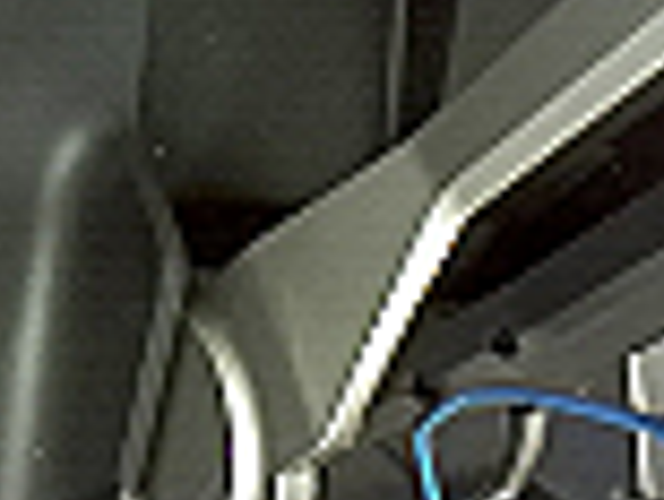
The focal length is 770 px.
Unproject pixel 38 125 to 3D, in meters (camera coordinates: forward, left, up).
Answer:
(0.262, 0.104, 0.045)

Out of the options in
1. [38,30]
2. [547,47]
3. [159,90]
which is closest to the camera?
[547,47]

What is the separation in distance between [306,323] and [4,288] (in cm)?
11.0

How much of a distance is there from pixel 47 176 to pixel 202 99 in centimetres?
10.0

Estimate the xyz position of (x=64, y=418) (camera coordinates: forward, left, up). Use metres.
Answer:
(0.282, 0.101, -0.064)

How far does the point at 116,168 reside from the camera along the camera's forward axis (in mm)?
274

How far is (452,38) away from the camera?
421 mm

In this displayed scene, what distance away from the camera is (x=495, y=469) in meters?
0.360

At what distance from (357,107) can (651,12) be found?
0.758ft

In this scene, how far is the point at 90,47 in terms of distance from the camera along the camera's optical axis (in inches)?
10.66

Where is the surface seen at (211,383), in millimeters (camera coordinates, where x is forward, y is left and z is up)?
(274, 43, -48)

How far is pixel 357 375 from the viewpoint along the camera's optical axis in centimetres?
24.3

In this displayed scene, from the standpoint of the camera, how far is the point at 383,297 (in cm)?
23.8

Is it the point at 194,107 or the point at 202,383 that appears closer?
the point at 202,383

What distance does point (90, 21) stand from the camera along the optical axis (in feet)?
0.883

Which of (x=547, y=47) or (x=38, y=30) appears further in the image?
(x=38, y=30)

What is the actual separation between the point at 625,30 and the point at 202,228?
212 mm

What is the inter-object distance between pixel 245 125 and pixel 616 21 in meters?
0.199

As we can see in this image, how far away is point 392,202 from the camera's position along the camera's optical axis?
238mm

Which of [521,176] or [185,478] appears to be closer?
[521,176]

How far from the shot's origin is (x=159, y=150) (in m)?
0.335

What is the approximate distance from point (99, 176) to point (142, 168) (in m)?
0.016

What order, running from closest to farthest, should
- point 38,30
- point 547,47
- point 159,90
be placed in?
point 547,47 → point 38,30 → point 159,90
